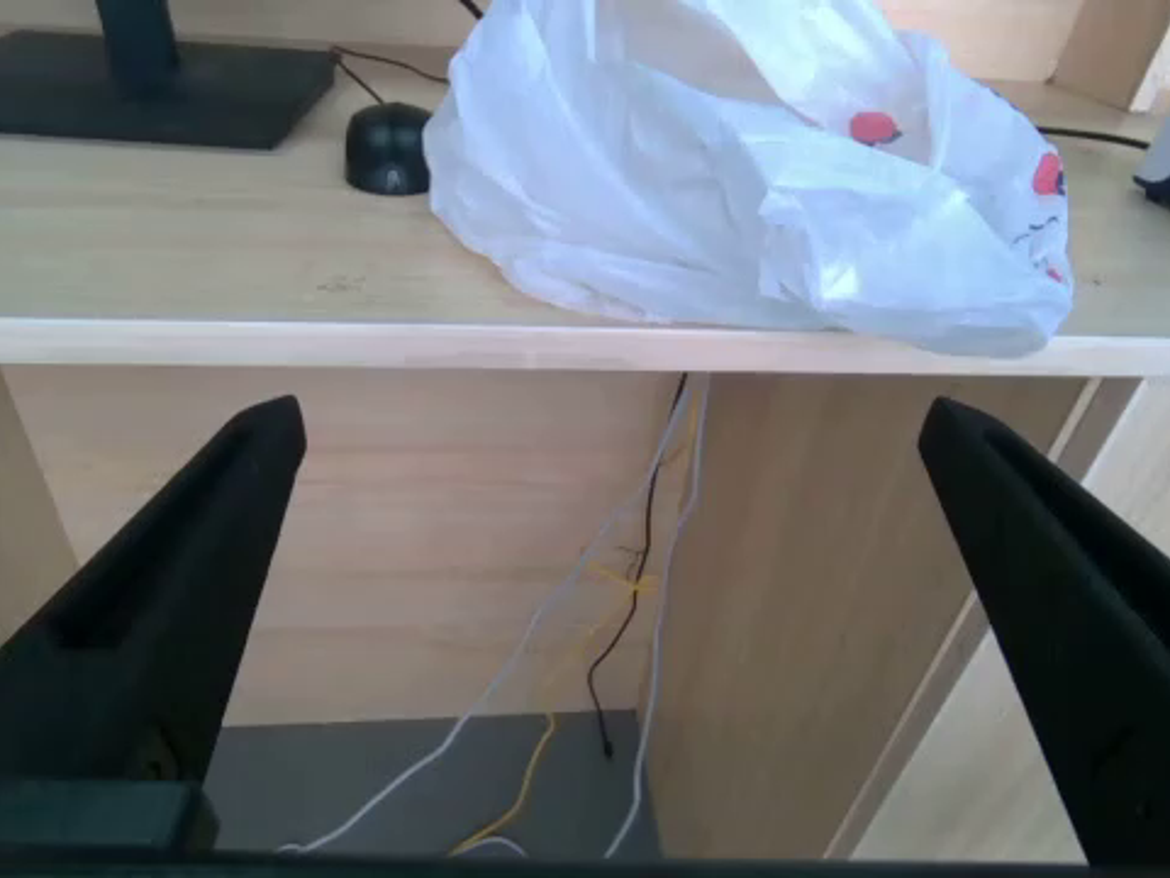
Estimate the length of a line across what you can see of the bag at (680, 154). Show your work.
Actual span ≈ 28.4 cm
Endpoints: (427, 129), (1065, 192)
Span in pixels = √((1065 − 427)² + (192 − 129)²) = 641 px
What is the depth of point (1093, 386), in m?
0.36
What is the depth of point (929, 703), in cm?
46.9
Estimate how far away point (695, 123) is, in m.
0.24
